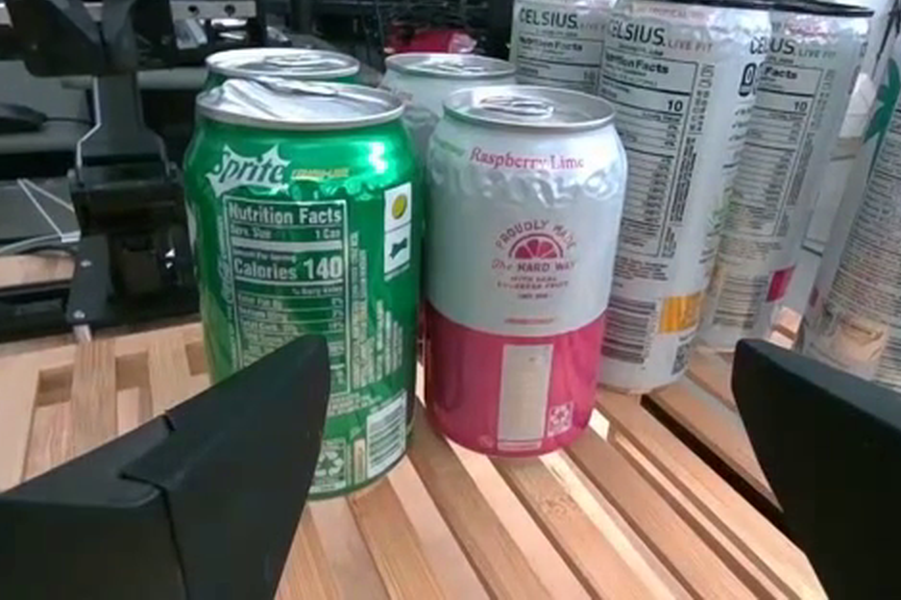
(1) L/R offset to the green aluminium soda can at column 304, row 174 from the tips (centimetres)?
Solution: left 5.5
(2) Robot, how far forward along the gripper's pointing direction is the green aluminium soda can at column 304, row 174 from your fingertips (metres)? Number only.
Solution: 0.052
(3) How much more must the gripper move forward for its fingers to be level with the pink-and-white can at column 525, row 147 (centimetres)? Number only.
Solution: 7.7
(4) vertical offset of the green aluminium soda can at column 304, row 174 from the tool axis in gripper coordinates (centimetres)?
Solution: up 2.1
